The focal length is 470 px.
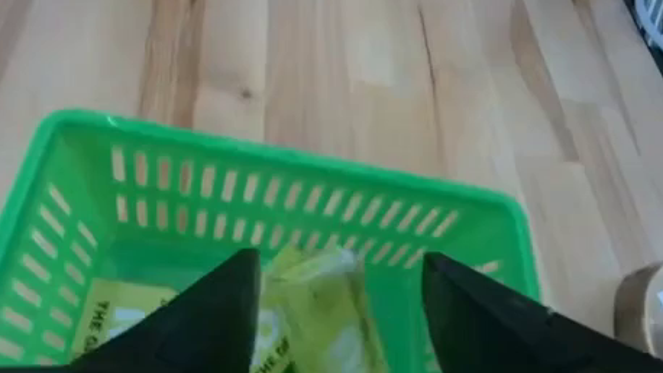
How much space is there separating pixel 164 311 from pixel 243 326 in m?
0.020

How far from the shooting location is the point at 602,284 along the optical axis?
0.915ft

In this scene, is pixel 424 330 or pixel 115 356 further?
pixel 424 330

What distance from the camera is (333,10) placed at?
343mm

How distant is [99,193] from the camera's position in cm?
17.0

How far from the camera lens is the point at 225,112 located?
262 millimetres

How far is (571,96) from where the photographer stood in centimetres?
37.2

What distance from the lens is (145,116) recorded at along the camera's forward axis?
242 millimetres

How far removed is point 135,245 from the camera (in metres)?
0.195

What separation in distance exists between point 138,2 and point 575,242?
30.7 cm

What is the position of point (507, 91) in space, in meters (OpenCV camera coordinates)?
(0.128, -0.069, 0.352)

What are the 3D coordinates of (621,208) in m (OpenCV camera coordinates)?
(0.189, 0.015, 0.319)

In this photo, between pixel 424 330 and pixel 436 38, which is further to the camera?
pixel 436 38

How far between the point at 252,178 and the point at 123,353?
11.4 cm

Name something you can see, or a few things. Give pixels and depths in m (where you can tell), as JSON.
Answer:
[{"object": "yellow tea bag", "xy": [332, 337]}, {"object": "green basket", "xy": [65, 158], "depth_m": 0.151}]

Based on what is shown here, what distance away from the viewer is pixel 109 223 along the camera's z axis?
7.26 inches

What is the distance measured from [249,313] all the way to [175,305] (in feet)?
0.067
